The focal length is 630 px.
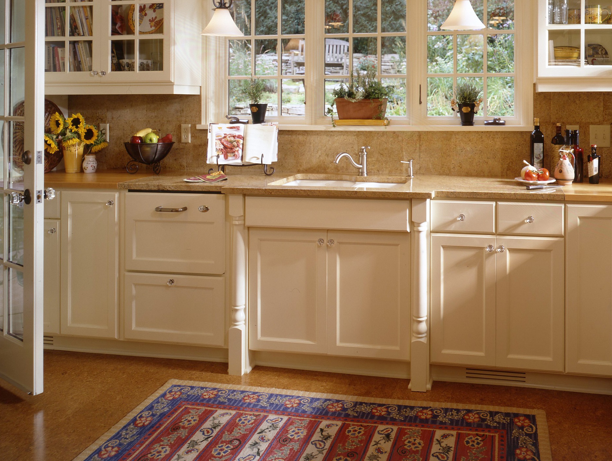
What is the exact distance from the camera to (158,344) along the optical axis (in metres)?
3.40

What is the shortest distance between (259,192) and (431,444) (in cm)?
135

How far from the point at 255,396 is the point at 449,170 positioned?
160 centimetres

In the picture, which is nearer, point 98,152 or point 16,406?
point 16,406

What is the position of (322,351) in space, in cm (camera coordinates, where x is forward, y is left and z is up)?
(309, -8, -58)

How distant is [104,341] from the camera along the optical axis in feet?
11.3

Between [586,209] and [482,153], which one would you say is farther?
[482,153]

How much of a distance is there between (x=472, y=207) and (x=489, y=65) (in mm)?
1058

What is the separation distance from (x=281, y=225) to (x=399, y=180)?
0.78 meters

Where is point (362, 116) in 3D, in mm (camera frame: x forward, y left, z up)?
(3513, -316, 634)

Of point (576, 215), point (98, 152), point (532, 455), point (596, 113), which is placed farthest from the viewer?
point (98, 152)

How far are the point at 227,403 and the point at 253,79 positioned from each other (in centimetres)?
190

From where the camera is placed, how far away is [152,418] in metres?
2.67

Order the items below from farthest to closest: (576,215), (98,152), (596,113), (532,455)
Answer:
(98,152) → (596,113) → (576,215) → (532,455)

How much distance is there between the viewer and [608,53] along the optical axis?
302cm

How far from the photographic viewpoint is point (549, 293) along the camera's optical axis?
2834mm

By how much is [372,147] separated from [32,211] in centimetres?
180

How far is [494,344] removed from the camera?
2916 mm

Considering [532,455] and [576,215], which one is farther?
[576,215]

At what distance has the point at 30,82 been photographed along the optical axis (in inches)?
105

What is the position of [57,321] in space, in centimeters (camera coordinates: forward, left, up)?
(343, 132, -48)

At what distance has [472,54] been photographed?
349 centimetres

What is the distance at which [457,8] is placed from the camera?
9.41 feet
